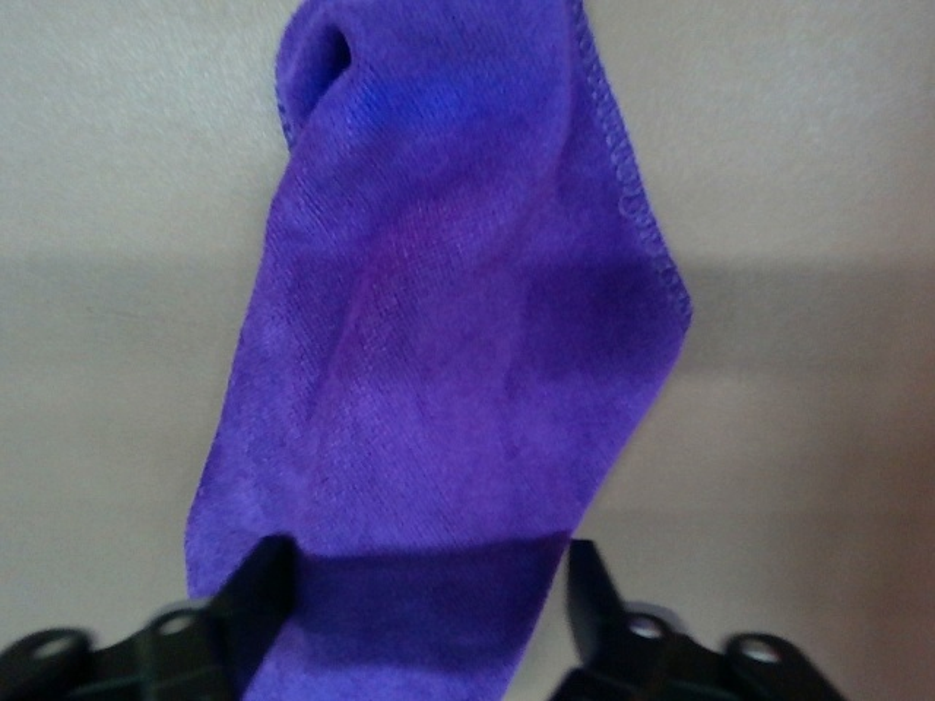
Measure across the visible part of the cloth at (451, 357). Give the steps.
True span ≈ 10.8 cm
Edges: (246, 318), (655, 397)
Span in the image = √((655 − 246)² + (397 − 318)²) = 417 px
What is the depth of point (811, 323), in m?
0.152
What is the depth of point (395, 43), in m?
0.116
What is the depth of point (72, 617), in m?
0.185
